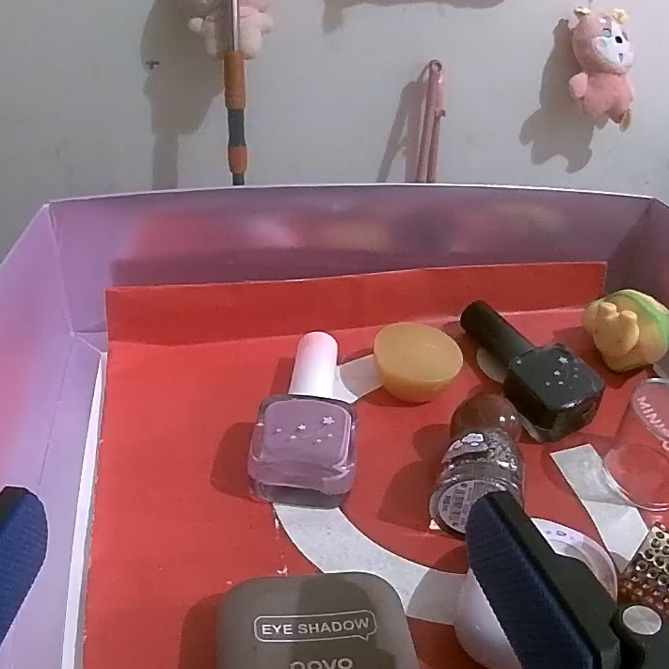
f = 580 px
width across the lilac nail-polish bottle at (x=302, y=457) (millimetres):
33
distance the grey eye-shadow case at (x=317, y=665) to the lilac nail-polish bottle at (x=302, y=457) (millimetres):
75
